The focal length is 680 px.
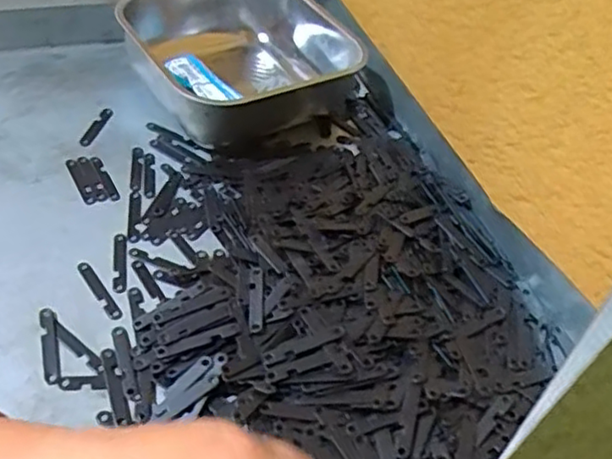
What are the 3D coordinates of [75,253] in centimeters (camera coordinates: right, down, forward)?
(-15.6, 1.6, 44.5)

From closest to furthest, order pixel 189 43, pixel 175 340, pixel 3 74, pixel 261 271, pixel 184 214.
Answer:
pixel 175 340 < pixel 261 271 < pixel 184 214 < pixel 3 74 < pixel 189 43

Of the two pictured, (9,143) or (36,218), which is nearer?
(36,218)

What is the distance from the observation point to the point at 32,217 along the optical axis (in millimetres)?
465

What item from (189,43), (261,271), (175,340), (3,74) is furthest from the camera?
(189,43)

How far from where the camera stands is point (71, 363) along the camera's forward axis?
387mm

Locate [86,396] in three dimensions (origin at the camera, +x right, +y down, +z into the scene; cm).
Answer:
(-12.5, 9.5, 37.6)

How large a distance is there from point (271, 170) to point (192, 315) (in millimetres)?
159

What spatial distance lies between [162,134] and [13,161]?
11.9cm

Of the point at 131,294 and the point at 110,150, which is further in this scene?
the point at 110,150

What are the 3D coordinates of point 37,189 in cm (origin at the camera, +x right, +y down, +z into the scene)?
(-19.9, -3.0, 48.6)

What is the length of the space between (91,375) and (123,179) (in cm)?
17.0

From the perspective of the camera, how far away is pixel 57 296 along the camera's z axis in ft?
1.358

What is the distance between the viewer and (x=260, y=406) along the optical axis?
38.1cm

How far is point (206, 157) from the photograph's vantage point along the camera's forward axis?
21.08 inches

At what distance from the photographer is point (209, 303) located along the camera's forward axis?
1.377ft

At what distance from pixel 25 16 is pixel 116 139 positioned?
0.514 ft

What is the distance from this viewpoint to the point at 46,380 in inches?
14.80

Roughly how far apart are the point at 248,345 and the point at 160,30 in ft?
1.110

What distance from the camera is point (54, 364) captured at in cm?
38.4

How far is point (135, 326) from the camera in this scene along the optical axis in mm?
409

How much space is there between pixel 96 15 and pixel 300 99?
222mm

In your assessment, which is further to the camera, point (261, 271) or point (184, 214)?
point (184, 214)
